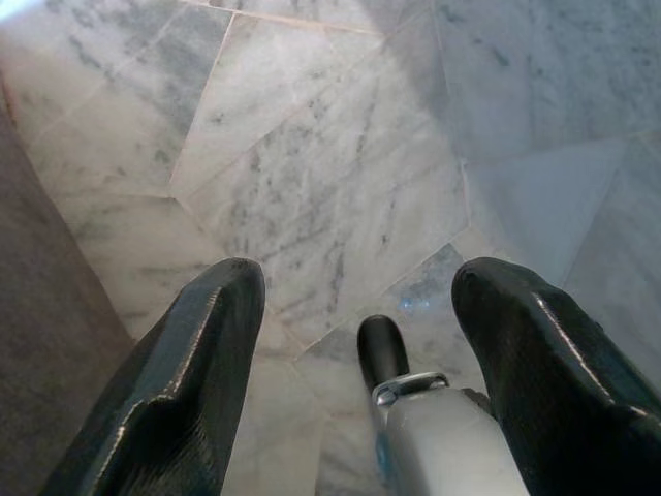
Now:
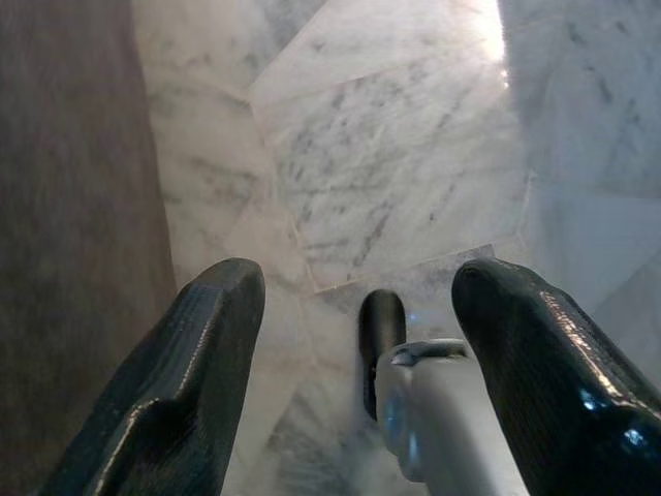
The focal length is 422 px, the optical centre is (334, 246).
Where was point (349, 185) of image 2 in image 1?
[296, 238]
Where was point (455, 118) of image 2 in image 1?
[371, 136]
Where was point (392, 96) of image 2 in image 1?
[304, 139]
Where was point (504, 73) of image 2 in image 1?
[400, 77]
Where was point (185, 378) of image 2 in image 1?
on the gripper
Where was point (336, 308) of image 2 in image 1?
[328, 359]
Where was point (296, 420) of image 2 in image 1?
[332, 477]
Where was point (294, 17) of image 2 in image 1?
[185, 100]
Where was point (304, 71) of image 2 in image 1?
[213, 148]
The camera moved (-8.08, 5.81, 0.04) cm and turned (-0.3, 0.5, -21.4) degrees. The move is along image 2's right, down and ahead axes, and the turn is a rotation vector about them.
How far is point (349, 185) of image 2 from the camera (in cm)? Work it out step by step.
Same point in image 1: (296, 238)
Lens distortion: small
Without the rotation = (296, 238) rotated by (0.3, -0.5, 21.4) degrees = (298, 222)
Shift in x = 298 − 349 = -51 px
Pixels from centre = 298 − 334 = -36 px
Depth = (focal length × move right − pixels from centre × move ahead) ÷ shift = (422 × (-8.08) − (-36) × 0.04) ÷ (-51) = (-3409.76 − (-1.44)) ÷ (-51) = -3408.32 ÷ (-51) = 66.8 cm
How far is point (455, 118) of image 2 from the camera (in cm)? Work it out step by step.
Same point in image 1: (371, 136)
Lens distortion: small
Without the rotation = (371, 136) rotated by (0.3, -0.5, 21.4) degrees = (405, 154)
Shift in x = 405 − 455 = -50 px
Pixels from centre = 405 − 334 = 71 px
Depth = (focal length × move right − pixels from centre × move ahead) ÷ shift = (422 × (-8.08) − 71 × 0.04) ÷ (-50) = (-3409.76 − 2.84) ÷ (-50) = -3412.6 ÷ (-50) = 68.3 cm
